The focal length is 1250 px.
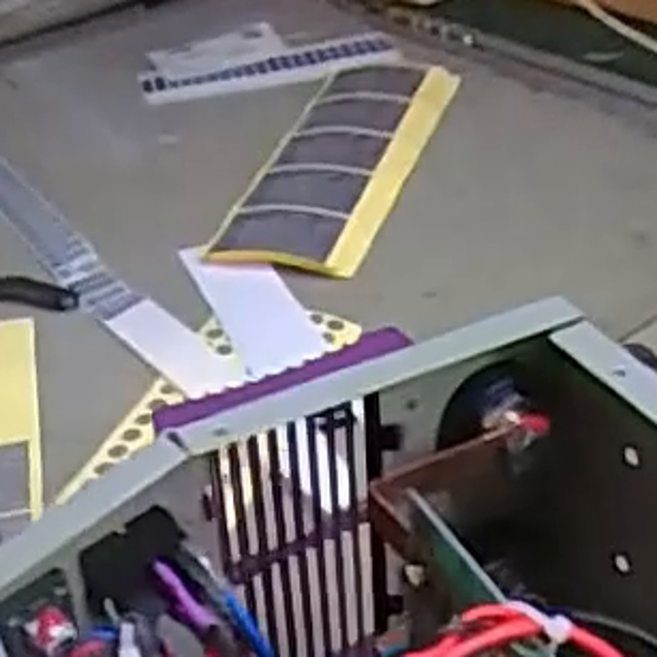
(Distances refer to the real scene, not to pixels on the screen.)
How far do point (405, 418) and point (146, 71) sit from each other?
0.58 m

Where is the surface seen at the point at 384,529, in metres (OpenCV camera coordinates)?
(0.017, 0.063, 0.405)

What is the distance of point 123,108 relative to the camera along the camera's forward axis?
3.021ft

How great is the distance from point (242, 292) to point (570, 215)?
20.3cm

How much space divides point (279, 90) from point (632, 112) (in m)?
0.25

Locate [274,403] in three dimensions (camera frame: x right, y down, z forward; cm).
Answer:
(-1.7, 2.3, 39.1)

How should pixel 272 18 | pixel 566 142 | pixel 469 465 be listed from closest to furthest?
1. pixel 469 465
2. pixel 566 142
3. pixel 272 18

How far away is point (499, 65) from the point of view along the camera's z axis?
947 millimetres

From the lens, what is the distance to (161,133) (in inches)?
34.69

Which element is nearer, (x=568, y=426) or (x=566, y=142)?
(x=568, y=426)

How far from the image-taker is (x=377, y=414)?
41.9 cm

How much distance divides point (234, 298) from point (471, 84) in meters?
0.30

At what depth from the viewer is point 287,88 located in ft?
3.05

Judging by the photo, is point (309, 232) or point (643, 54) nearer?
point (309, 232)

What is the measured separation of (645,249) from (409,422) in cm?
38.5

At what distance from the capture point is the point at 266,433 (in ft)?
1.26

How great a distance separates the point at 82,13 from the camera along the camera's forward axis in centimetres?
103.4

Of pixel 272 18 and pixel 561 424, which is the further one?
pixel 272 18

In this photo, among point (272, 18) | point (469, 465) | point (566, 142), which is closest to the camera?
point (469, 465)

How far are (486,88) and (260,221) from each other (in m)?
0.27

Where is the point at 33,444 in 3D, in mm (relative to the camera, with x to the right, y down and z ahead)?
(-145, 57, 608)

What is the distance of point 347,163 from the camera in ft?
2.70

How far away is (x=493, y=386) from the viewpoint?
42.9 cm
